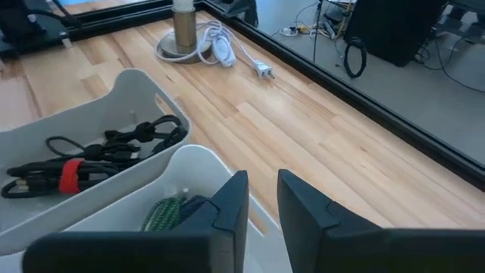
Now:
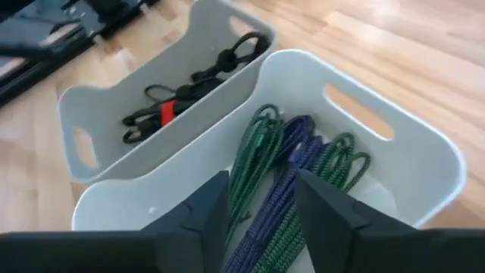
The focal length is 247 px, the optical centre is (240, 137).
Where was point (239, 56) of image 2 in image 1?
[157, 131]
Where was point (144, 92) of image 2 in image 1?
[45, 141]
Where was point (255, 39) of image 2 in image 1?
[174, 124]
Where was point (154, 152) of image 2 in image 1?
[45, 225]
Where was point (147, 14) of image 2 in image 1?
[68, 48]
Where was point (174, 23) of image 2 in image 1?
[98, 68]
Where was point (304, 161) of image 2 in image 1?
hidden
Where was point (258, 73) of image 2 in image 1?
[169, 158]
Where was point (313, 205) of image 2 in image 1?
on the gripper
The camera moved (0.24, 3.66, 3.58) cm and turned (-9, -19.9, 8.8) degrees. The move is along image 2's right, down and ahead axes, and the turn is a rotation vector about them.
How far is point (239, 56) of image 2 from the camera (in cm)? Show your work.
Same point in image 1: (157, 131)
Lens distortion: small
Corrected for the turn = (157, 131) rotated by (9, 19.9, -8.8) degrees = (242, 99)
Parallax in y = 99 − 56 = 43 px
Pixels from centre = 99 − 137 = -38 px
Depth = (focal length × move down − pixels from centre × move ahead) / parallax = (247 × 3.66 − (-38) × 3.58) / 43 = (904.02 − (-136.04)) / 43 = 1040.06 / 43 = 24.2 cm
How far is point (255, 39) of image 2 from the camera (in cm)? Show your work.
Same point in image 1: (174, 124)
Lens distortion: small
Corrected for the turn = (174, 124) rotated by (9, 19.9, -8.8) degrees = (257, 89)
Parallax in y = 89 − 39 = 50 px
Pixels from centre = 89 − 137 = -48 px
Depth = (focal length × move down − pixels from centre × move ahead) / parallax = (247 × 3.66 − (-48) × 3.58) / 50 = (904.02 − (-171.84)) / 50 = 1075.86 / 50 = 21.5 cm
